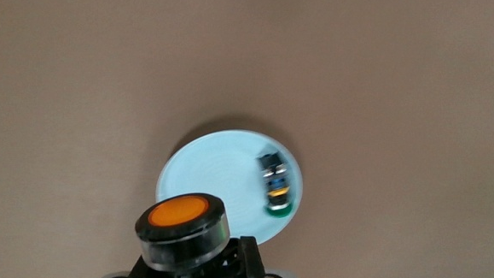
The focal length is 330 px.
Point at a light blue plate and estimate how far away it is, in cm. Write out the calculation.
Pixel: (217, 164)
Opposite edges: (177, 152), (297, 208)
Size in the image = sqrt((297 - 177)^2 + (208 - 152)^2) = 132 px
Actual size ≈ 17.3 cm
Distance from the camera = focal length * actual size / size in the image = 330 * 17.3 / 132 = 43.2 cm
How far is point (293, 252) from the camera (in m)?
0.496
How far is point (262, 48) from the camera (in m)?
0.371
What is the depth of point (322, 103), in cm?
40.3
